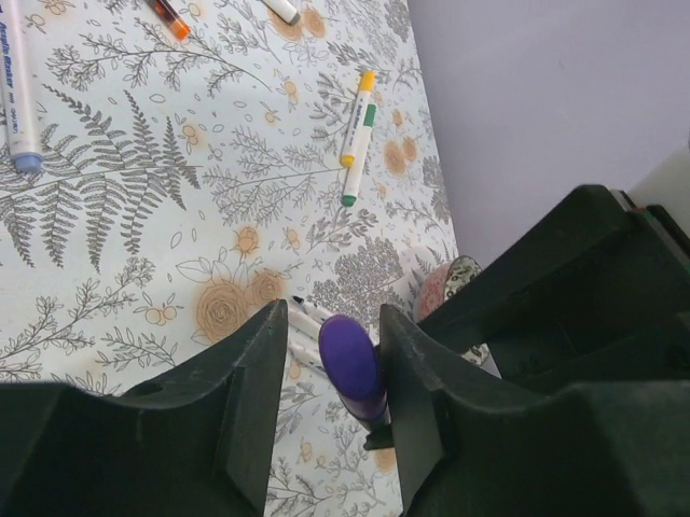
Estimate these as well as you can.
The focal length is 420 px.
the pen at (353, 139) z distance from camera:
40.5 cm
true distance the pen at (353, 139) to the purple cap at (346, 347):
31.9 cm
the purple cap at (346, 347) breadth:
1.5 cm
